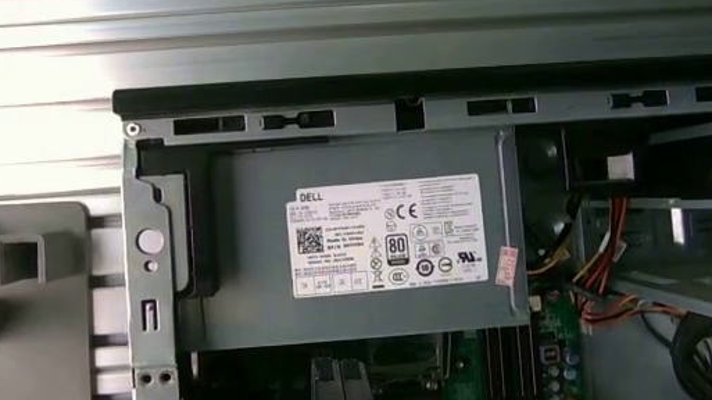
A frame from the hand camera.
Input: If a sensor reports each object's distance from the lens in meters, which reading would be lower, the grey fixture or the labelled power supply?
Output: the labelled power supply
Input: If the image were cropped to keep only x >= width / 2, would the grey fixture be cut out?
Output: yes
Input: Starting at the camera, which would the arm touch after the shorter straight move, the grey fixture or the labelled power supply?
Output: the labelled power supply
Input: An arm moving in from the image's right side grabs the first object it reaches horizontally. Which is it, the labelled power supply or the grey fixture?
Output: the labelled power supply
